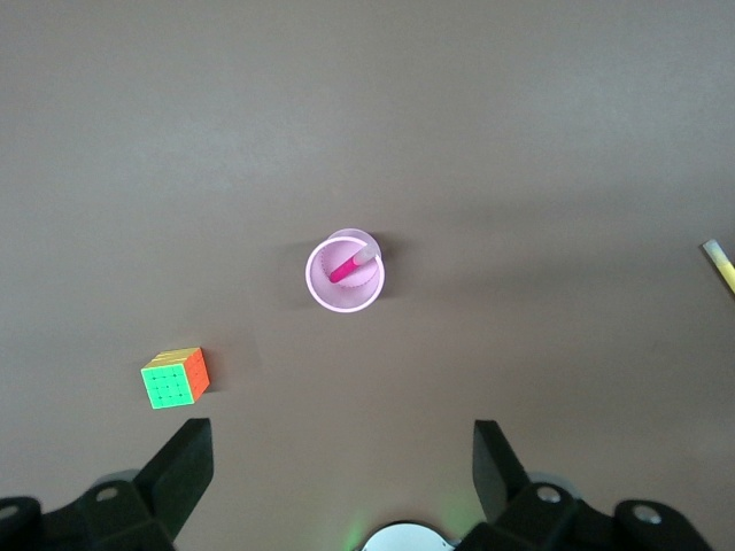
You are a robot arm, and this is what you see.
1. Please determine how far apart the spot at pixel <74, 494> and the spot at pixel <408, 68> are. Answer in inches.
32.0
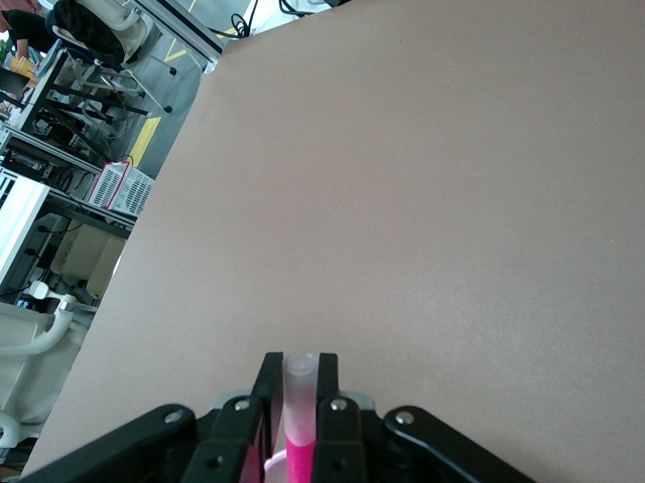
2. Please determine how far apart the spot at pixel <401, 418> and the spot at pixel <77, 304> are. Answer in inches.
71.5
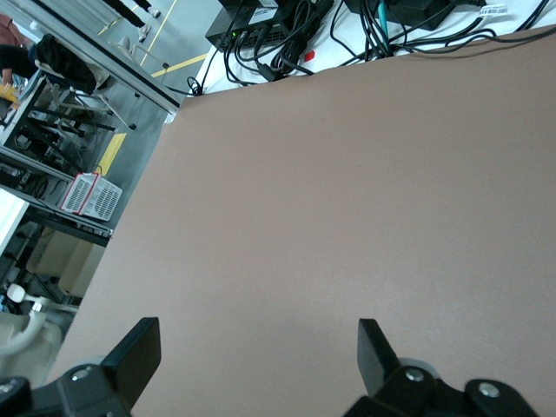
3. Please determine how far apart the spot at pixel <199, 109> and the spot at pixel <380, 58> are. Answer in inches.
16.1
